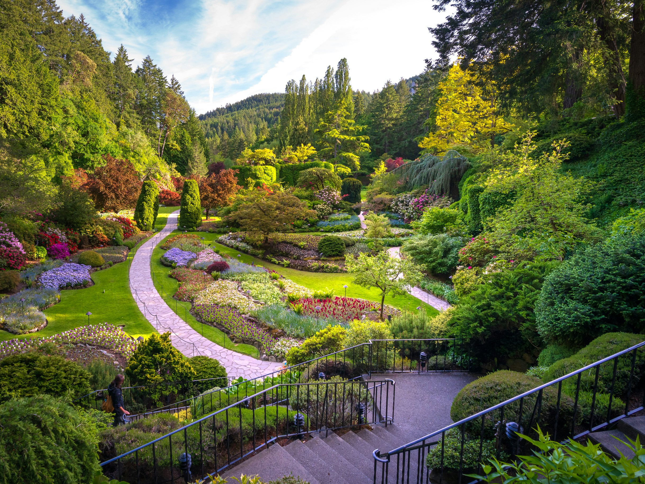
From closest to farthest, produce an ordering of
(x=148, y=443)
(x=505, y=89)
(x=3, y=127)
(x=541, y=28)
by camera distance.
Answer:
1. (x=148, y=443)
2. (x=541, y=28)
3. (x=505, y=89)
4. (x=3, y=127)

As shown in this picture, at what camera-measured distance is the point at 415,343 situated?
27.2ft

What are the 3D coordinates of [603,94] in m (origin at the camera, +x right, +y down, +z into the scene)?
(8.86, -4.66, 10.96)

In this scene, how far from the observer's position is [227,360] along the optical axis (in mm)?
8339

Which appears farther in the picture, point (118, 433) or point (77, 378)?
point (77, 378)

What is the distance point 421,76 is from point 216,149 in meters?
36.9

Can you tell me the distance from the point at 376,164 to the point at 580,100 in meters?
31.8

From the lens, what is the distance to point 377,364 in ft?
24.7

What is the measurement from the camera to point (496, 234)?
9139 millimetres

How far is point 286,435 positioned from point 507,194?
13.2m

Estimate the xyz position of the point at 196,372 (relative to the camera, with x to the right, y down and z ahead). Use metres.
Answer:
(-2.60, 2.68, 6.71)

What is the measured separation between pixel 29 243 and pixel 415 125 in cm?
4211

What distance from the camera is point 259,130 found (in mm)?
65218

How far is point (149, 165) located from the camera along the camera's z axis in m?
34.7

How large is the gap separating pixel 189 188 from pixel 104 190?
5420 mm

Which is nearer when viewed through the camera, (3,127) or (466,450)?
(466,450)

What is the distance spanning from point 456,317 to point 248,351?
5.36 m

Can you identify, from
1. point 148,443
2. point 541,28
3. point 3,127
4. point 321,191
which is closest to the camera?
point 148,443

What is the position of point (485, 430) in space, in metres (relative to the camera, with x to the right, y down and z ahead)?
(2.08, 2.41, 4.37)

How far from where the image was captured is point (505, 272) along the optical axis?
305 inches

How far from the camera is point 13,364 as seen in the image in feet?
16.5

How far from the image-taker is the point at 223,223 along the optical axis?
2481cm
